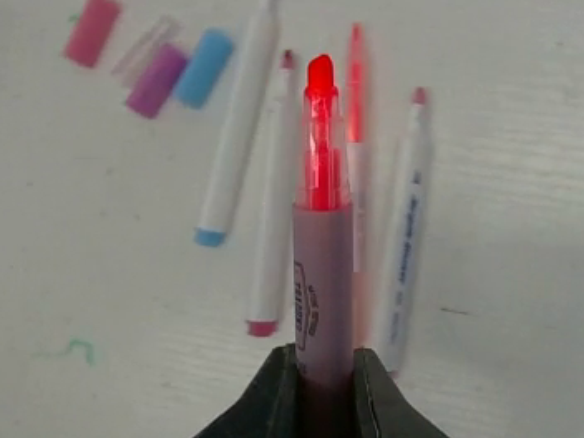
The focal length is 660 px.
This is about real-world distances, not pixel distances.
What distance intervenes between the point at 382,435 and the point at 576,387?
0.526 ft

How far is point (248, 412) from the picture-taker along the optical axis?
0.102 meters

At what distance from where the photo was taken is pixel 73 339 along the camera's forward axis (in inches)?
11.73

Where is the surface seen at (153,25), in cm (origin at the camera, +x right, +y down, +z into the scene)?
(-5.8, -8.1, 28.4)

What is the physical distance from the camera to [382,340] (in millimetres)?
238

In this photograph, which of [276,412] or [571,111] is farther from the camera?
[571,111]

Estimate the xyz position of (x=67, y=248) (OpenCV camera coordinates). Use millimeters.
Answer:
(-101, 13, 300)

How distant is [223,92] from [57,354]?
142mm

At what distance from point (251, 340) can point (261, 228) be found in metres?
0.048

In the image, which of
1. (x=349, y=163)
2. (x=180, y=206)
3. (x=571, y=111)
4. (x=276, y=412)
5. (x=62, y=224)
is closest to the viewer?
(x=276, y=412)

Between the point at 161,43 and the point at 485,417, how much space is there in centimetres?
19.8

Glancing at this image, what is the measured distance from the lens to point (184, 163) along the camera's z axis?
0.278 m

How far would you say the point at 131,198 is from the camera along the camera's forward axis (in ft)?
0.943

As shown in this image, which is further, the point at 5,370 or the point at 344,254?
the point at 5,370

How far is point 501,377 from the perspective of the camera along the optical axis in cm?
23.1

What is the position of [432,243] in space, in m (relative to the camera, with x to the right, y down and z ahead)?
(0.052, 0.009, 0.240)

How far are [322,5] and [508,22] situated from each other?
0.233 ft

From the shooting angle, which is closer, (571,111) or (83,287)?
(571,111)

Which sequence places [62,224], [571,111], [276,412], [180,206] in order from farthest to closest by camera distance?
[62,224], [180,206], [571,111], [276,412]

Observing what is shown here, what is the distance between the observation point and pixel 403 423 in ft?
0.313

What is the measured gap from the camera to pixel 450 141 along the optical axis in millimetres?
239

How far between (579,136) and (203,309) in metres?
0.161

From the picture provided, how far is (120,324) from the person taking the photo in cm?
28.9
